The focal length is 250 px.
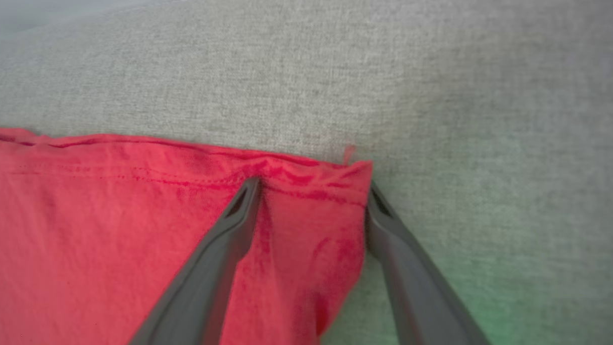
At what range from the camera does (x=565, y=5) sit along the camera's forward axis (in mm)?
85

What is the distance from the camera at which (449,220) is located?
93mm

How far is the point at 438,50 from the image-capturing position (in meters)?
0.097

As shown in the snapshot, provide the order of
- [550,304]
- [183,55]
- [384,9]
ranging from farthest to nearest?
[183,55], [384,9], [550,304]

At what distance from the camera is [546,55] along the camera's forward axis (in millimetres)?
85

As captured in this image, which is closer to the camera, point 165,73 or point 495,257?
point 495,257

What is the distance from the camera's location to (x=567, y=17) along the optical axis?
84 mm

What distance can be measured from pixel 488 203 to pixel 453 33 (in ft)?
0.223

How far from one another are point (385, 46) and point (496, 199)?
0.246 feet

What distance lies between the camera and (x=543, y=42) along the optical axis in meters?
0.086

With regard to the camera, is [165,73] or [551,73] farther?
[165,73]

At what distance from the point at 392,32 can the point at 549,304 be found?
11.9cm

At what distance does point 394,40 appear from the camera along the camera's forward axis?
4.06 inches

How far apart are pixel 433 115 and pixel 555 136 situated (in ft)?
0.137

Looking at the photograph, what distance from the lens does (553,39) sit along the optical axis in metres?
0.085

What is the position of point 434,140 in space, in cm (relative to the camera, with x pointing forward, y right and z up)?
(9.6, 5.0, 1.3)

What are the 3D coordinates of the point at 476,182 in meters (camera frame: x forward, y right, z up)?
(0.091, 0.064, -0.004)

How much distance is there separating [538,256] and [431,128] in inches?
2.31

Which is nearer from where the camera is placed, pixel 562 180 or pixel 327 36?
pixel 562 180

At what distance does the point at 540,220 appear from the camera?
0.084 meters

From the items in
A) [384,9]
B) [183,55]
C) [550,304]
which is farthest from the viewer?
[183,55]

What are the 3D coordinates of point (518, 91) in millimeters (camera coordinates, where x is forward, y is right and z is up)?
(88, 79, 30)

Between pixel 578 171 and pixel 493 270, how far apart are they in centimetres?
4.5
